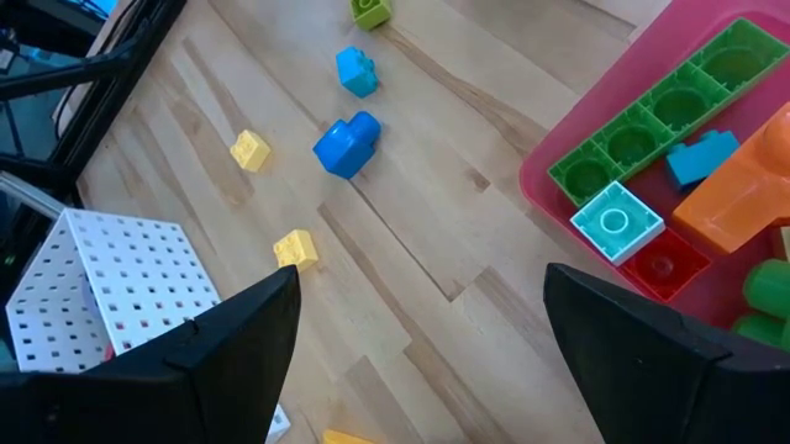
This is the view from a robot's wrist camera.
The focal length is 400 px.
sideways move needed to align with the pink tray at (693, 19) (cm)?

18.4 cm right or so.

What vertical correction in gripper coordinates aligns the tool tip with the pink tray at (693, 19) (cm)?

It's 8.7 cm up in the gripper's frame.

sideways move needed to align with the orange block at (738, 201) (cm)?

14.9 cm right or so.

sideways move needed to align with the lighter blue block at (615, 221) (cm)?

10.7 cm right or so.

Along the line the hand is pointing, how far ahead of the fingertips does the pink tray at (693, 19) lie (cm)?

19.1 cm.

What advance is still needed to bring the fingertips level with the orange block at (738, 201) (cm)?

7.9 cm or so.

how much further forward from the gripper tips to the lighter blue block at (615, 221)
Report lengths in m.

0.102 m forward.

